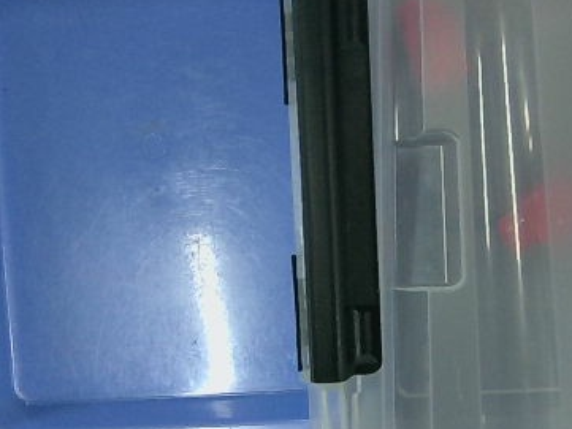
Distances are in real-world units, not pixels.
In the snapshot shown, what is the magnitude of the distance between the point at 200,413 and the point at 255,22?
0.861ft

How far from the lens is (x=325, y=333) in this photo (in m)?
0.33

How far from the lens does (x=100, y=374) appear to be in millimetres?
514

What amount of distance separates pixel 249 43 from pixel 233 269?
151mm

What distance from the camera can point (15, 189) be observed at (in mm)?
511

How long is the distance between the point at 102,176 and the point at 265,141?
4.39 inches

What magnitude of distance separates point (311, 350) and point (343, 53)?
0.434 feet

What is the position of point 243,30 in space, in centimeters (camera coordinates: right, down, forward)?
(-2.8, -12.1, 48.7)

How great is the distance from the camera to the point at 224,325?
1.651 feet

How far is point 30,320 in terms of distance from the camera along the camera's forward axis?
516 millimetres

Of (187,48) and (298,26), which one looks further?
(187,48)

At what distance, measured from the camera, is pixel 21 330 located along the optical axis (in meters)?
0.52

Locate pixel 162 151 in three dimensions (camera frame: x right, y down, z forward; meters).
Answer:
(-0.082, -0.042, 0.499)

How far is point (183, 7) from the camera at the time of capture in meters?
0.49

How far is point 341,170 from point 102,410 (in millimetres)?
285

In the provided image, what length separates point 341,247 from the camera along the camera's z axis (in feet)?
1.06

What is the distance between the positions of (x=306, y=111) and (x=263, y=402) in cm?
25.0

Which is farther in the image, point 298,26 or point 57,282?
point 57,282

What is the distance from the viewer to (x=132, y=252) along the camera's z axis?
0.51m

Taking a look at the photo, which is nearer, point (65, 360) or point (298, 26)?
point (298, 26)

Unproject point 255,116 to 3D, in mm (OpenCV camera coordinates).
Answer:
(-20, -65, 490)
